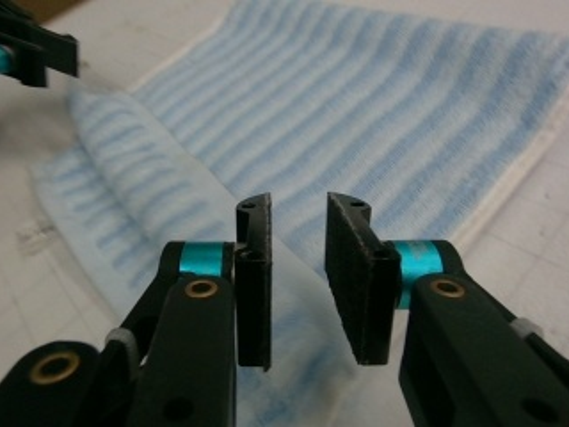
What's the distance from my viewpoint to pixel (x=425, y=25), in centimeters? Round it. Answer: around 25cm
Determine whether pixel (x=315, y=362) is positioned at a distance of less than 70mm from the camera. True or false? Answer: false
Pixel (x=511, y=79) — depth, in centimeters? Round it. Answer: around 21cm
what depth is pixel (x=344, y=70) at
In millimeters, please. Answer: around 257mm
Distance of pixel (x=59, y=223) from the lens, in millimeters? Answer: around 224mm
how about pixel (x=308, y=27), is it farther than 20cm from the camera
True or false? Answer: true
